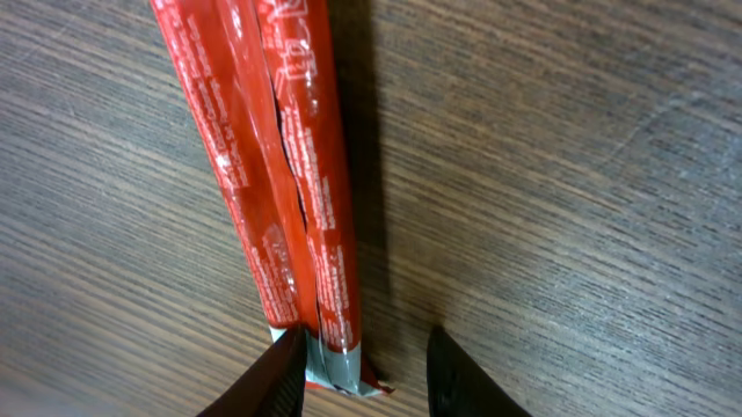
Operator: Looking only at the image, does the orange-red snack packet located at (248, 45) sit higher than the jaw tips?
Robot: yes
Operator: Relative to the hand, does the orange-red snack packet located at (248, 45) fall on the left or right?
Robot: left
